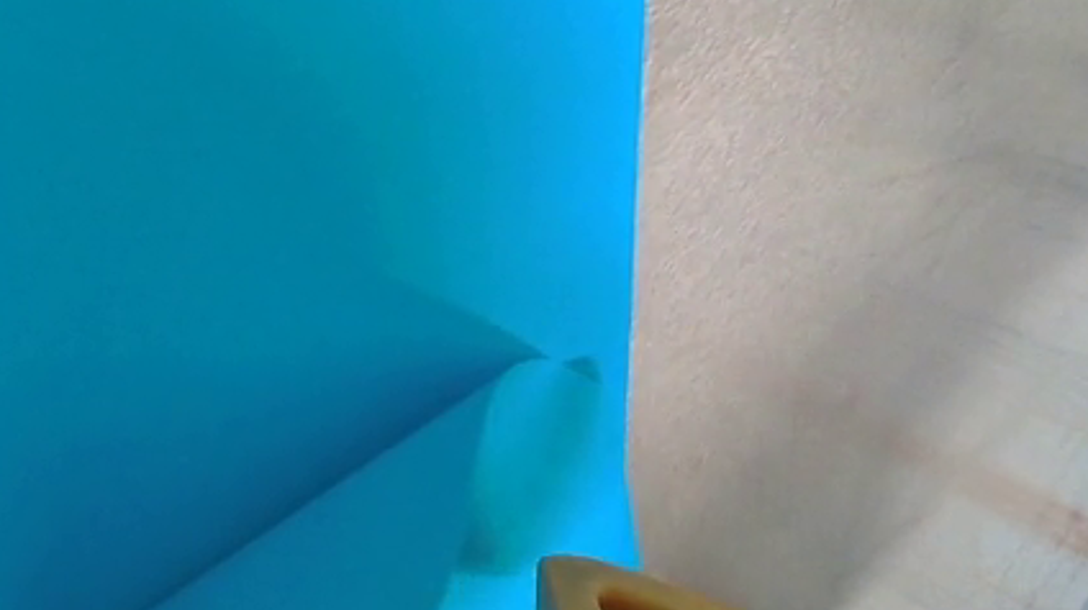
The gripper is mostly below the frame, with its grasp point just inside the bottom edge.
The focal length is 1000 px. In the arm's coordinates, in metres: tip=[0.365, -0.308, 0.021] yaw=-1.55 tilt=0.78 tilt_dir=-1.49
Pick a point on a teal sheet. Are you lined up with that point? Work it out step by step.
Teal sheet: at (155, 272)
Going straight down, the gripper lands at: (445, 592)
Offset right in the picture ≈ -0.024 m
Offset up in the picture ≈ 0.043 m
Picture right, in the arm's axes = (cos(yaw), sin(yaw)) = (cos(-1.55), sin(-1.55)) = (0.021, -1.000)
Picture up, in the arm's axes = (-sin(yaw), cos(yaw)) = (1.000, 0.021)
Move = offset right × picture right + offset up × picture up = -0.024 × (0.021, -1.000) + 0.043 × (1.000, 0.021) = (0.042, 0.025) m
Goal = tip + move = (0.365, -0.308) + (0.042, 0.025) = (0.407, -0.283) m
Length of the move = √(0.042² + 0.025²) = 0.049 m
Lined up (within 0.02 m)? 0.049 ≥ 0.02, so no
